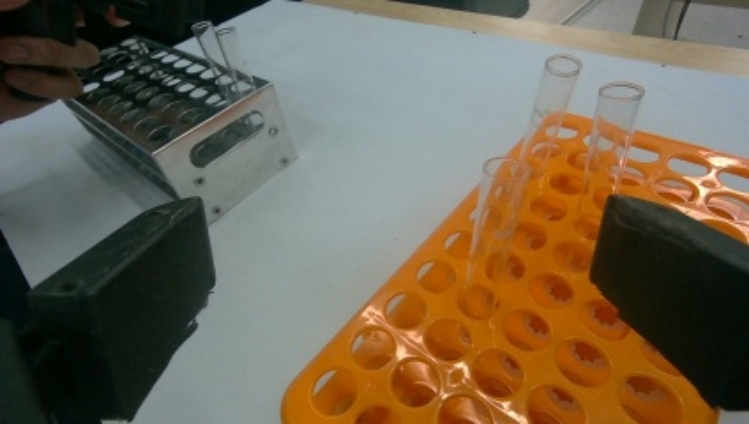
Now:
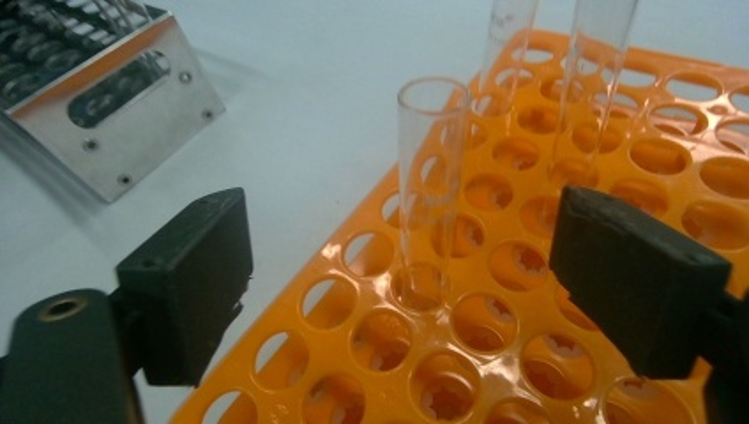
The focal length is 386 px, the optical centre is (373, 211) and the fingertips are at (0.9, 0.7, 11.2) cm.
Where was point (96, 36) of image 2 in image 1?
[212, 99]
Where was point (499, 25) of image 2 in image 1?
[539, 115]
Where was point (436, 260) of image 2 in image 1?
[489, 283]
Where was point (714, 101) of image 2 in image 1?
[704, 177]
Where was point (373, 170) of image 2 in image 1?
[427, 215]
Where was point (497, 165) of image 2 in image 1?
[533, 215]
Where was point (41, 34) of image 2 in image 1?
[170, 94]
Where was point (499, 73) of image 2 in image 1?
[535, 145]
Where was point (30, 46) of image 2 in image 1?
[165, 104]
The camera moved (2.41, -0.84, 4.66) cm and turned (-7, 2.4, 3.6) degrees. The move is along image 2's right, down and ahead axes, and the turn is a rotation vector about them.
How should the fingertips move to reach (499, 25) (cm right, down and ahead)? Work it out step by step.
Match in image 1: (539, 115)
Lens distortion: small
With the camera's turn undone = (539, 115) rotated by (7, -2.4, -3.6) degrees = (518, 55)
Parallax in y = 55 − 25 = 30 px
Pixels from centre = 55 − 211 = -156 px
Depth = (focal length × move down − pixels from centre × move ahead) / parallax = (386 × (-0.84) − (-156) × 4.66) / 30 = (-324.24 − (-726.96)) / 30 = 402.72 / 30 = 13.4 cm
Right of the camera = (x − centre x) × depth / focal length = (499 − 373) × 13.4 / 386 = 4.4 cm
Down from the camera = (y − centre y) × depth / focal length = (25 − 211) × 13.4 / 386 = -6.5 cm
Offset = (right, down, depth) − fingertips = (4.4, -6.5, 13.4) − (0.9, 0.7, 11.2) = (3.5, -7.2, 2.2) cm
Between the fingers? no
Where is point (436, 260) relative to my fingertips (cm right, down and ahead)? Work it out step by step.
Match in image 1: (489, 283)
Lens distortion: small
With the camera's turn undone = (489, 283) rotated by (7, -2.4, -3.6) degrees = (473, 228)
Parallax in x = 473 − 436 = 37 px
Pixels from centre = 473 − 373 = 100 px
Depth = (focal length × move right − pixels from centre × move ahead) / parallax = (386 × 2.41 − 100 × 4.66) / 37 = (930.26 − 466) / 37 = 464.26 / 37 = 12.5 cm
Right of the camera = (x − centre x) × depth / focal length = (436 − 373) × 12.5 / 386 = 2.0 cm
Down from the camera = (y − centre y) × depth / focal length = (260 − 211) × 12.5 / 386 = 1.6 cm
Offset = (right, down, depth) − fingertips = (2.0, 1.6, 12.5) − (0.9, 0.7, 11.2) = (1.1, 0.9, 1.3) cm
Between the fingers? maybe
